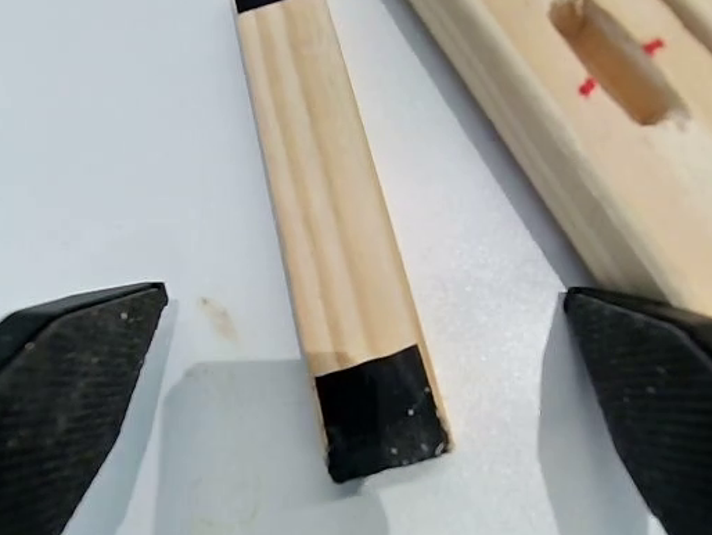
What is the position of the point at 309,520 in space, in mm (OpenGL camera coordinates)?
(-10, -53, -87)

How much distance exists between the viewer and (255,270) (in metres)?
0.11

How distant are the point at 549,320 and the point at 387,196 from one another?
5.0 centimetres

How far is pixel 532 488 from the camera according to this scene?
8.3 centimetres

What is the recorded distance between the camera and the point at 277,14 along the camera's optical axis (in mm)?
119

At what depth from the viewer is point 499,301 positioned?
3.83 inches

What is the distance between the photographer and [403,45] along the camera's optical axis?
0.12 meters

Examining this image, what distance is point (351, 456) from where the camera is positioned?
0.08m

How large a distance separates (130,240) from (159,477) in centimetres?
5.9

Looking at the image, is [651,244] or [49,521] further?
[651,244]

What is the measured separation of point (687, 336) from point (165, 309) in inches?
4.23

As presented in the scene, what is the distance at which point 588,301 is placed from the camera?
0.08 m

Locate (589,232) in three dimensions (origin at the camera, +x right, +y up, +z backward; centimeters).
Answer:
(5.2, 0.8, -9.2)

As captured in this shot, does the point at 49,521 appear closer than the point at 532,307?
Yes

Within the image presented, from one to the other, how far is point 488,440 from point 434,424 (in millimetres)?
16

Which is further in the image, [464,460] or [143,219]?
[143,219]

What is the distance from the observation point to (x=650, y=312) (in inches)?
2.76

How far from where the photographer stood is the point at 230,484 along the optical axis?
9.2cm

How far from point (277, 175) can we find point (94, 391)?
2.35 inches

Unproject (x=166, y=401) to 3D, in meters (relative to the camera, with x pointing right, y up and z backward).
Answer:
(-0.045, -0.032, -0.100)

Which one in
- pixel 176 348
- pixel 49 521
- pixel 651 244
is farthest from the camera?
pixel 176 348

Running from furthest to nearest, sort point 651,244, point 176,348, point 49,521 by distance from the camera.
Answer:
point 176,348 > point 651,244 > point 49,521

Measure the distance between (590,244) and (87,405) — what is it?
10.4cm
